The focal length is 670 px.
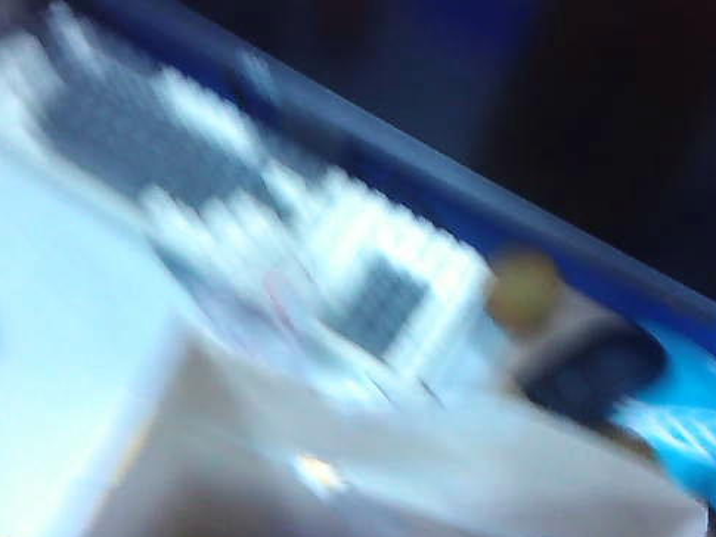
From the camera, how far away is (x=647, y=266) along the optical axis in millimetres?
403

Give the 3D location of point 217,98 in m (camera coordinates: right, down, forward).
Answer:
(-0.129, -0.156, 0.619)

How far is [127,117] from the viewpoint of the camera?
0.586 meters

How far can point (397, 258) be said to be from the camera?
1.805 ft

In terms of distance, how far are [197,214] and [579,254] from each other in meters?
0.296

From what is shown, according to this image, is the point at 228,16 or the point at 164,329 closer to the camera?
the point at 228,16

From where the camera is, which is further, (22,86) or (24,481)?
(22,86)

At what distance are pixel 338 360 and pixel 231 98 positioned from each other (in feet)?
0.924

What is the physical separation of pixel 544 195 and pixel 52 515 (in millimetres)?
360

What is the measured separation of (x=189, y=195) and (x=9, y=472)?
0.247 metres

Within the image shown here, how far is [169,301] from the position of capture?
53.3cm

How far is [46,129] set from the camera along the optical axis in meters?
0.569

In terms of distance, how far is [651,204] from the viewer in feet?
1.237

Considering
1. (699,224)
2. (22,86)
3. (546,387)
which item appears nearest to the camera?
(699,224)

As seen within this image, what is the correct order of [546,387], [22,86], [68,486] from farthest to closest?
[22,86] → [546,387] → [68,486]

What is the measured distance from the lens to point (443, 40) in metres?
0.375

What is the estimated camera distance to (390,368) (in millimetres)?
498

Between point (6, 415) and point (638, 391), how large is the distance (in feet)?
1.442

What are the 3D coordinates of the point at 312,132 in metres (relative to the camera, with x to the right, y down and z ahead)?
(-0.040, -0.118, 0.586)

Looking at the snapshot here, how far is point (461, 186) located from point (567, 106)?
8.4 cm

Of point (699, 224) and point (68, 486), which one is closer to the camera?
point (699, 224)

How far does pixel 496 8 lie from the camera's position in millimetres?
350

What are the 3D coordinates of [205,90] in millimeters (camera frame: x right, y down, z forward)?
(-141, -165, 626)
